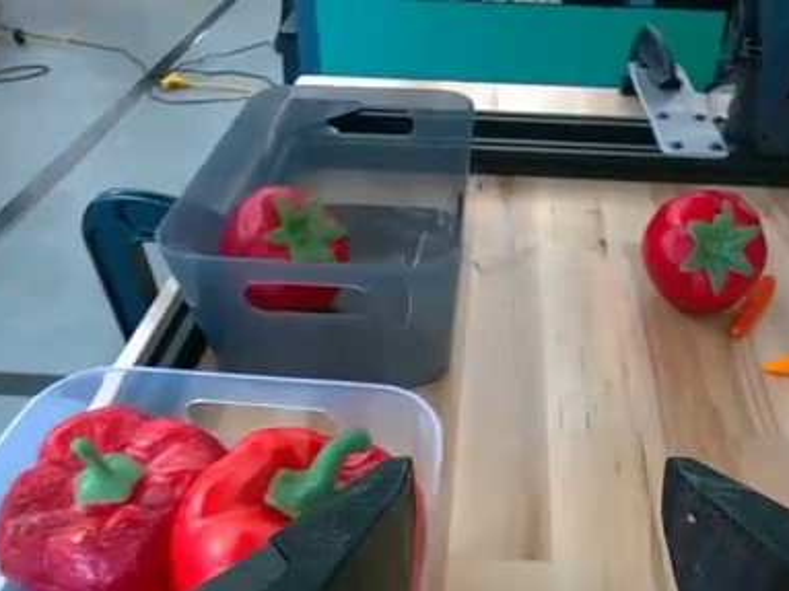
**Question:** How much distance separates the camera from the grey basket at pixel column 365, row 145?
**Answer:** roughly 0.438 meters

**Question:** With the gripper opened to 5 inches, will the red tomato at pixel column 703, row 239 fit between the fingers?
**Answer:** yes

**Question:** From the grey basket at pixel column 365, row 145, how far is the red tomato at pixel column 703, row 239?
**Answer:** roughly 0.227 meters

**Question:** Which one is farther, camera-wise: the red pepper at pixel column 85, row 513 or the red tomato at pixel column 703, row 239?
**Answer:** the red tomato

